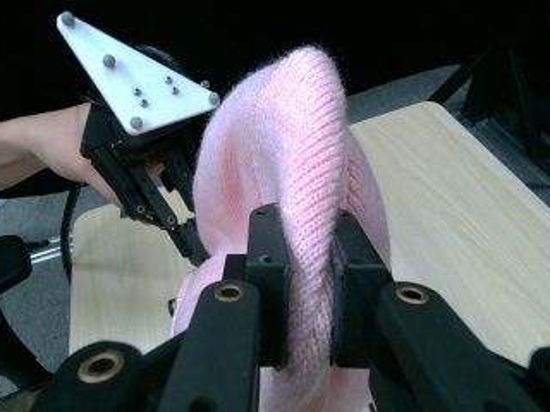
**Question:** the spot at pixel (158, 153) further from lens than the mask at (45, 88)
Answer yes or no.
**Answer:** not in frame

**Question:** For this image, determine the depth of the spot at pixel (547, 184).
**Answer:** 1.303 m

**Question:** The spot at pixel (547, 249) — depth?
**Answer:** 0.436 m

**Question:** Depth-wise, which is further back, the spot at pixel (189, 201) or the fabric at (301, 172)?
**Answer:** the spot at pixel (189, 201)

